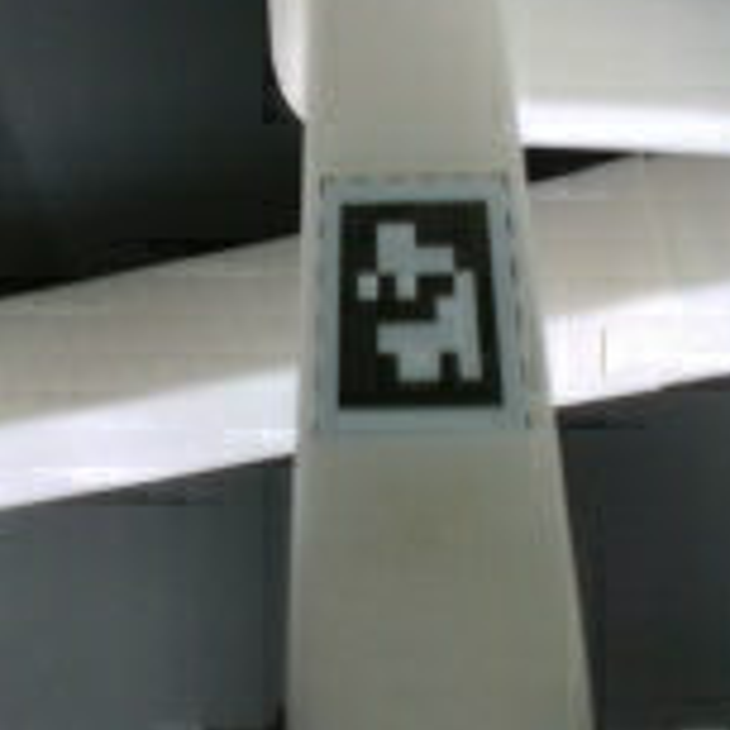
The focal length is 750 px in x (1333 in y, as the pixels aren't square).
Does the held leg located at (x=436, y=431) fall at a range of less than 200 millimeters from the camera?
Options: No | Yes
Answer: Yes
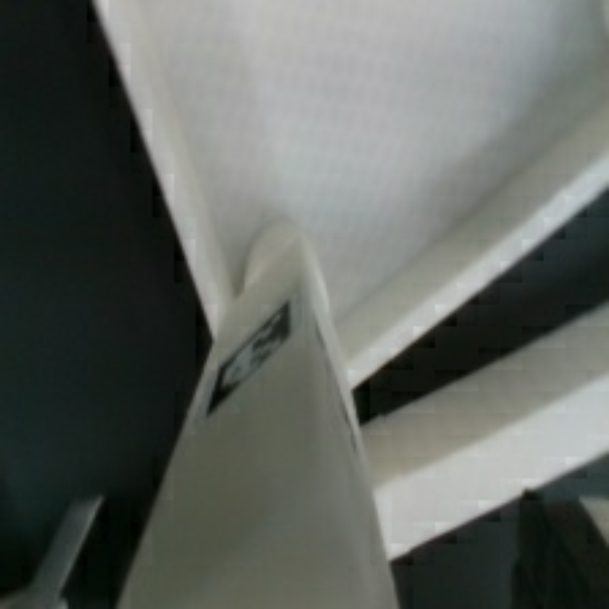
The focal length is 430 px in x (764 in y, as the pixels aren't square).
Does the point at (x=569, y=281) fall at a range of less than 130 millimeters from the camera?
Options: No | Yes
Answer: No
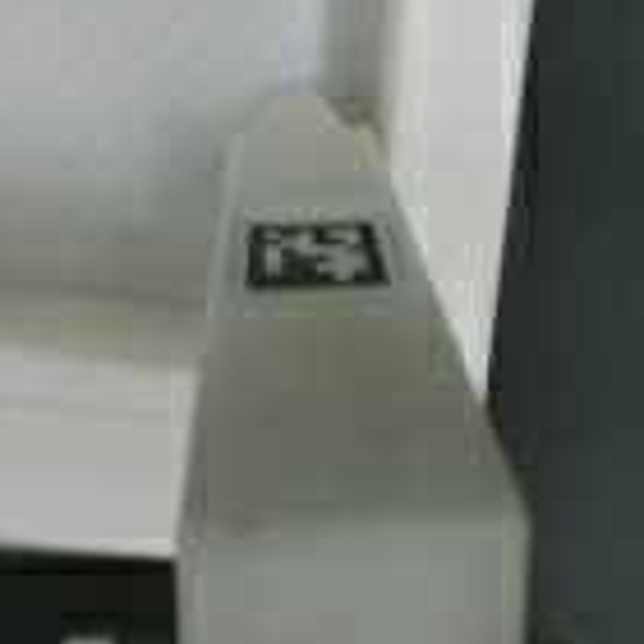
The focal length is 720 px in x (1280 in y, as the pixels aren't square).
Does the point at (x=568, y=480) fall at a range of less than 500 millimeters from the camera?
Options: Yes | No
Answer: Yes
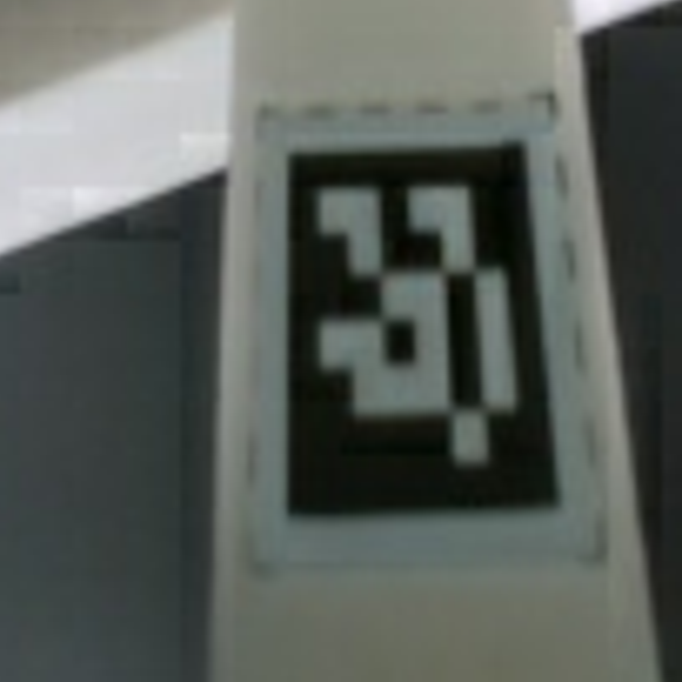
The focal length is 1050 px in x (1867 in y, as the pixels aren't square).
Does the point at (x=10, y=203) fall at a range of less than 100 millimeters from the camera?
Options: No | Yes
Answer: No
